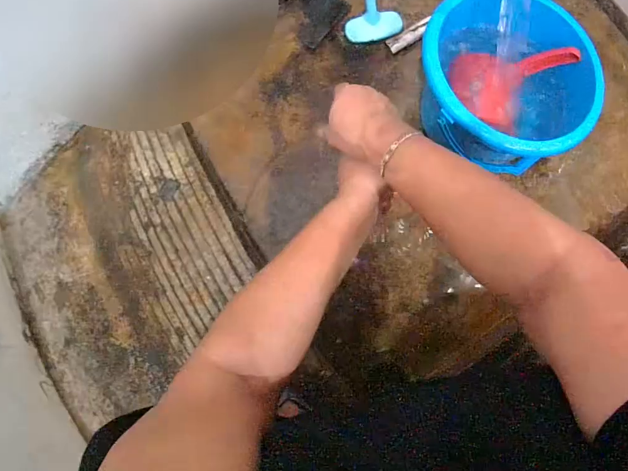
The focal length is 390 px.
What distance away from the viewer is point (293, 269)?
1.123 feet

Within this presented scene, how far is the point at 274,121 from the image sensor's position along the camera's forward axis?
712 millimetres

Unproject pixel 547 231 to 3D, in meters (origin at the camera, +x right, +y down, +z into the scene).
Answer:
(0.171, -0.001, 0.248)

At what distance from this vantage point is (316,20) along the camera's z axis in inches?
27.31

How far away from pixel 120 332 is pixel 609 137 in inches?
41.86

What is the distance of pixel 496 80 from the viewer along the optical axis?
0.51 m

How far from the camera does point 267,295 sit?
0.32 m

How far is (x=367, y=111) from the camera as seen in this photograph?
37.4 centimetres

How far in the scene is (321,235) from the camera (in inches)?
14.18

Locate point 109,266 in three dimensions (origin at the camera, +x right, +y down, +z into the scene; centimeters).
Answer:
(-39.7, 6.2, 66.3)

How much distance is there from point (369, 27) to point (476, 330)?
1.935 ft

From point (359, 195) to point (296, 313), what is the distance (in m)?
0.13

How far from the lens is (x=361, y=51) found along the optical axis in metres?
0.68

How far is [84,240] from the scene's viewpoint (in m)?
0.68

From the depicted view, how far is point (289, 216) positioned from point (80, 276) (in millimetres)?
444

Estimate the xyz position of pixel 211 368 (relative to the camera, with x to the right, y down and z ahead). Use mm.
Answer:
(-81, 98, 272)
